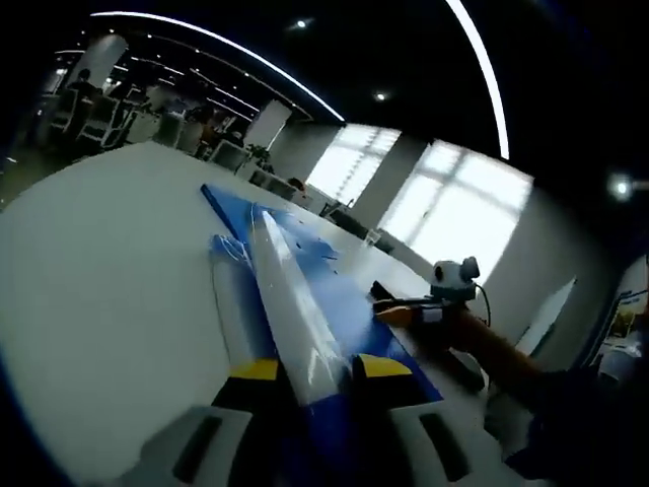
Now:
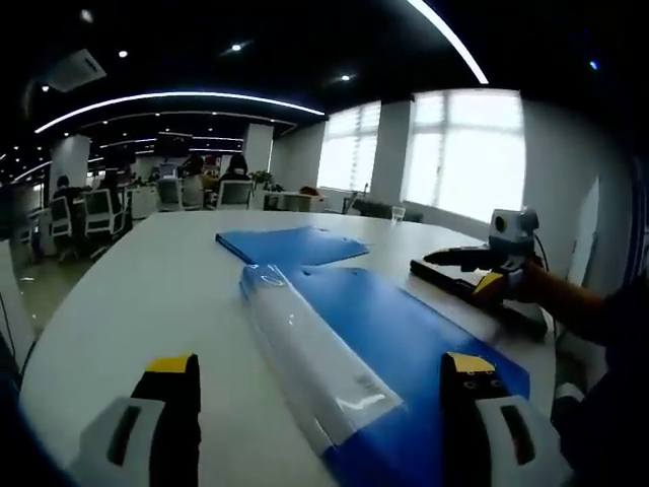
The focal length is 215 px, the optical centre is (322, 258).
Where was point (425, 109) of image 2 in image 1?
[438, 156]
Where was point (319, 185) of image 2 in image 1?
[308, 182]
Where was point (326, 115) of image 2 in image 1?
[345, 122]
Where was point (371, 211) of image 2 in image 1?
[347, 225]
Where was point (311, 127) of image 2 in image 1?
[324, 126]
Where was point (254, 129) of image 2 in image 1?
[273, 105]
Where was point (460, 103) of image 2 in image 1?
[473, 165]
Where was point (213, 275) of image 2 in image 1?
[188, 219]
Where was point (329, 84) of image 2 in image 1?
[362, 96]
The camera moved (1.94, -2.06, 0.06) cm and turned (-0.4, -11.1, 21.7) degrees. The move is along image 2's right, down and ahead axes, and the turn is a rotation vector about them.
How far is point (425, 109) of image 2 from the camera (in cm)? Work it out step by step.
Match in image 1: (438, 156)
Lens distortion: too large to triangulate
Depth by eye ~ 231.4 cm
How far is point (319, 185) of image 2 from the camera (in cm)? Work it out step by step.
Match in image 1: (308, 182)
Lens distortion: small
Without the rotation = (308, 182) rotated by (0.4, 11.1, -21.7) degrees = (321, 184)
Shift in x = 321 - 319 = 2 px, too small to triangulate
Depth by eye ~ 503.4 cm
